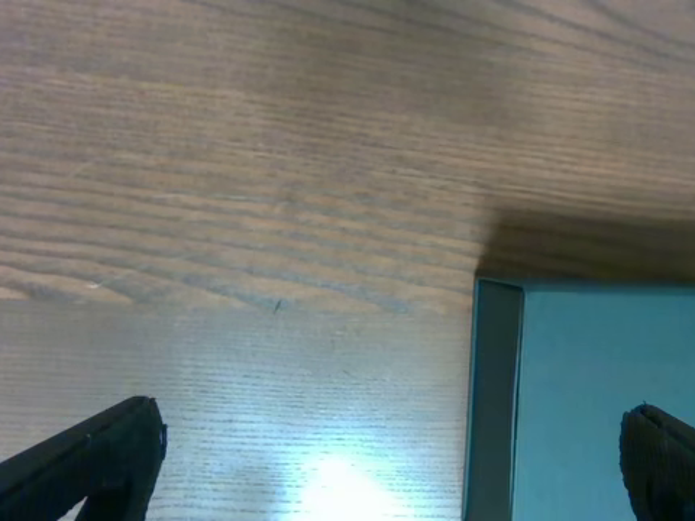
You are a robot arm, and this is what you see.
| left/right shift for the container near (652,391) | 14.5 centimetres right. |
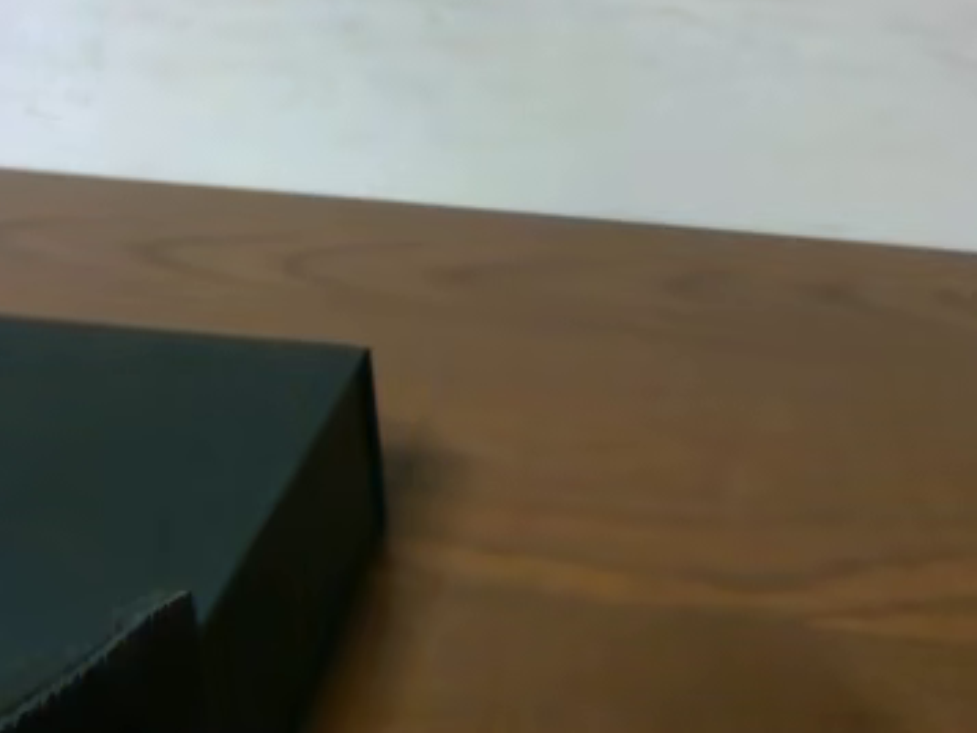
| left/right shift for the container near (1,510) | 16.6 centimetres left. |
